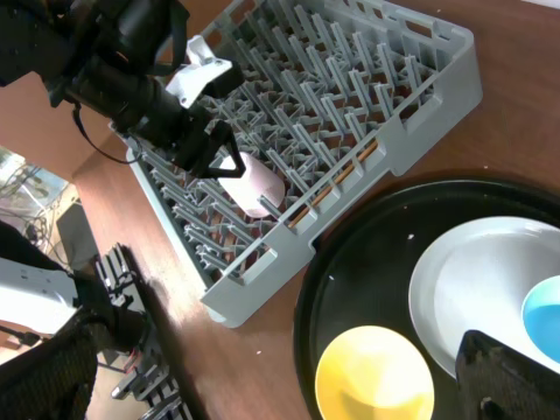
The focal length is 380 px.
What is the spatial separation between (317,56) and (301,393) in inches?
19.70

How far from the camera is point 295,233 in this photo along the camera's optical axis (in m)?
0.486

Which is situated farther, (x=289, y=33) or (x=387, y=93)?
(x=289, y=33)

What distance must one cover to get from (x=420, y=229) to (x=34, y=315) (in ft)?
1.583

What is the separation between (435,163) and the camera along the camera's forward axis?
1.685 feet

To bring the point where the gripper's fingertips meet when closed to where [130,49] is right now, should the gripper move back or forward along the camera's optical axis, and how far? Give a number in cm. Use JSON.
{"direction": "forward", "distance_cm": 22.5}

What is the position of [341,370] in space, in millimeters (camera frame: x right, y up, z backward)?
(67, -176, -415)

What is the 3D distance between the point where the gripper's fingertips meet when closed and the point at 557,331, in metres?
0.327

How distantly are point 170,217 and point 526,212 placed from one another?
0.532 meters

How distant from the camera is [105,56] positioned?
32.0cm

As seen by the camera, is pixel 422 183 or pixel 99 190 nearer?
pixel 422 183

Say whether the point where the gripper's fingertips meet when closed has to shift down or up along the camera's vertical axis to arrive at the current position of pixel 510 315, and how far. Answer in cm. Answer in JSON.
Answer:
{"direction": "down", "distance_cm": 7.5}

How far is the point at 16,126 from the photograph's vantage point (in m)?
0.807

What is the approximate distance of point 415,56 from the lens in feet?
1.847

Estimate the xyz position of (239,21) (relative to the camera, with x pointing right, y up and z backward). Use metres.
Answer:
(-0.081, 0.379, -0.756)

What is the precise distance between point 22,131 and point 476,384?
0.978 m

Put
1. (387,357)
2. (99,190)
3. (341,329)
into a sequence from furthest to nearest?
(99,190) → (341,329) → (387,357)

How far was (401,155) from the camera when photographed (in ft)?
1.640

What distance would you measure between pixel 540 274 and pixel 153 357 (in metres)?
0.507

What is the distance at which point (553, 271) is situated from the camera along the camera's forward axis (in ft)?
1.278

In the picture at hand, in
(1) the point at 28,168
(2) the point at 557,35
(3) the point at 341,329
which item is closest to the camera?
(3) the point at 341,329

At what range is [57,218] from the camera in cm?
242.0

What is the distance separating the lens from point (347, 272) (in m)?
0.498

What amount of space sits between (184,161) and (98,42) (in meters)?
0.130

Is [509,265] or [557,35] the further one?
[557,35]

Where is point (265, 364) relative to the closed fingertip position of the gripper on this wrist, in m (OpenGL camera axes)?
(-0.017, -0.167, -0.399)

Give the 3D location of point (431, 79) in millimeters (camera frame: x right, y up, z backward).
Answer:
(181, 156, -453)
